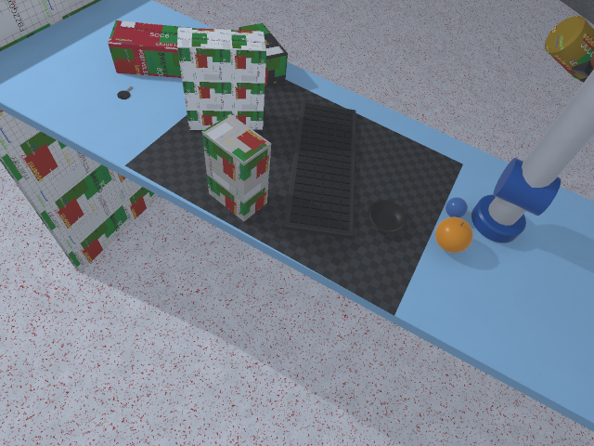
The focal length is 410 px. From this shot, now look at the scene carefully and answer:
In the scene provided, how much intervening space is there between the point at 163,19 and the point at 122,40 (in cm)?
24.0

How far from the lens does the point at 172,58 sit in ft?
3.072

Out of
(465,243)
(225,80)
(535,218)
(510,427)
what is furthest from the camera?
(510,427)

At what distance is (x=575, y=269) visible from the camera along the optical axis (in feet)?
2.574

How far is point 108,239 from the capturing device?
1649 mm

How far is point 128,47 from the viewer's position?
2.998 feet

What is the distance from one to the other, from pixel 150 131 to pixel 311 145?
1.097 feet

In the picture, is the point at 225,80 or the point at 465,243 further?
the point at 225,80

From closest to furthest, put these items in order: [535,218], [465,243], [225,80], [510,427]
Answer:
[465,243]
[225,80]
[535,218]
[510,427]

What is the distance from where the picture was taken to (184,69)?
76.6 cm

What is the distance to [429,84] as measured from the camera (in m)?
2.525

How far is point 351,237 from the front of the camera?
76.6 cm

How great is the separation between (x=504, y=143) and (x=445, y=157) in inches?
64.12

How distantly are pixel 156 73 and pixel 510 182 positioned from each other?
79.5 centimetres

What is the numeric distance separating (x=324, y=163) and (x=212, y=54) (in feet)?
0.966

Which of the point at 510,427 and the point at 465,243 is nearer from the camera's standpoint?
the point at 465,243

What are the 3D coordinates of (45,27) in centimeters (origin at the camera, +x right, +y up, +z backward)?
(-60.1, 46.9, -102.7)

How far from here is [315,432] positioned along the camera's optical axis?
4.439 feet

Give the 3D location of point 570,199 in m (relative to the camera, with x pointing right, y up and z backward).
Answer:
(0.619, 0.053, -0.894)

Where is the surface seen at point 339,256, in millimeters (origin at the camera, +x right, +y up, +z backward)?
(78, -62, -747)

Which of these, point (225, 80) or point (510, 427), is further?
point (510, 427)

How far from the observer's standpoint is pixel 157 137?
865mm

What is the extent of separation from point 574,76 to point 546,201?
1.139ft
